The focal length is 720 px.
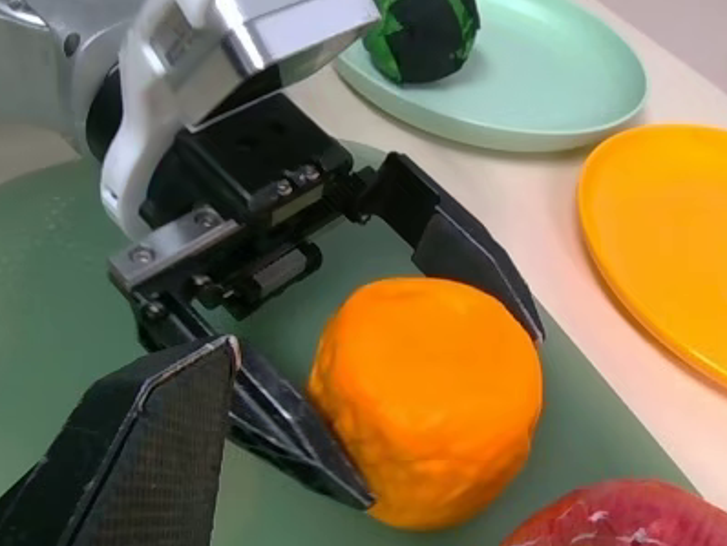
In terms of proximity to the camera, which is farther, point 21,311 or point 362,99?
point 362,99

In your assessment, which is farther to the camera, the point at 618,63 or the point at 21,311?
the point at 618,63

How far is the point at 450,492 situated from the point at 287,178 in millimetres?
95

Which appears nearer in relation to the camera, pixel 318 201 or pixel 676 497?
pixel 676 497

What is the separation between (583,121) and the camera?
41.5 centimetres

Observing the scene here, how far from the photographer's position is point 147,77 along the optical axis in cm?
17.5

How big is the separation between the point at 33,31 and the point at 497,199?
0.700 feet

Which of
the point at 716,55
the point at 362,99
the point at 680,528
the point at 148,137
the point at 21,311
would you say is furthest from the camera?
the point at 716,55

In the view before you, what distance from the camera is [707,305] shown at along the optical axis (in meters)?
0.32

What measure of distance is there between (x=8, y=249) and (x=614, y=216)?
0.879ft

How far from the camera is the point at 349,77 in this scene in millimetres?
402

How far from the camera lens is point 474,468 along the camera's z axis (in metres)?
0.18

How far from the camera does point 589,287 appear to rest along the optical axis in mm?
317

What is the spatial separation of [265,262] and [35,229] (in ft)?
0.38

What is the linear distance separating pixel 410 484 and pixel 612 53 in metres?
0.39

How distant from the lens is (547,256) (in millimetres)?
328

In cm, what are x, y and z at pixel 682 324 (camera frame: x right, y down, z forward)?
(14.0, 2.2, 30.6)

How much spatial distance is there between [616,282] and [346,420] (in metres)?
0.17

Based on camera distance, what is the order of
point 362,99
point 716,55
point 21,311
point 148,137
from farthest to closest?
point 716,55 > point 362,99 > point 21,311 > point 148,137

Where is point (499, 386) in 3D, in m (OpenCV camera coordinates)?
(0.036, 0.030, 0.188)

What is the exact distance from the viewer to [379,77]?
1.358ft

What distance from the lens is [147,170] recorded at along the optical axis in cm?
20.4

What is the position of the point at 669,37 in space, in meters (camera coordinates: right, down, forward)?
(0.240, -0.185, 0.558)
